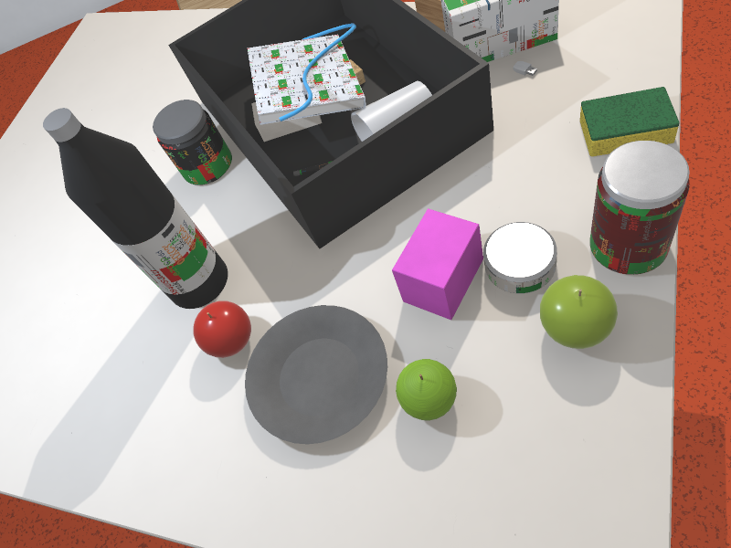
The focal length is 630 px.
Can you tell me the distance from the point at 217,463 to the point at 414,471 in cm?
22.8

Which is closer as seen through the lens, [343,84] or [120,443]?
[120,443]

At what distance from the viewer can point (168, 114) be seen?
2.971ft

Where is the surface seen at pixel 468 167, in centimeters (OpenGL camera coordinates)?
(14.2, 14.7, -86.8)

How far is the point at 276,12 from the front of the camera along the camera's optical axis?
1.03 metres

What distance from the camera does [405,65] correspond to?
1.00m

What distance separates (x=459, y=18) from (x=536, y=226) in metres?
0.34

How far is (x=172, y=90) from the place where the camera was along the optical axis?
1.10m

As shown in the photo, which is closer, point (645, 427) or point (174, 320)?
point (645, 427)

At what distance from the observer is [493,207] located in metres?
0.82

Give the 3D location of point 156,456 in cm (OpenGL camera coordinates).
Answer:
(-24.7, -21.6, -74.7)

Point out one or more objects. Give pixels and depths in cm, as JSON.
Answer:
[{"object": "bottle", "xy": [136, 211], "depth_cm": 68.3}, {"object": "box", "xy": [439, 263], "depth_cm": 70.7}, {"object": "plate", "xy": [316, 374], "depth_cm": 75.1}]

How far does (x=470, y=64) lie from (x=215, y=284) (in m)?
0.44

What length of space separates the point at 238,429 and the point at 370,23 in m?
0.67

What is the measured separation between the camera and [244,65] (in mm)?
1058

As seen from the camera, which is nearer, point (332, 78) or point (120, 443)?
point (120, 443)

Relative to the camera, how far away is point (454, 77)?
880 mm

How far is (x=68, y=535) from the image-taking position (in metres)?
1.62
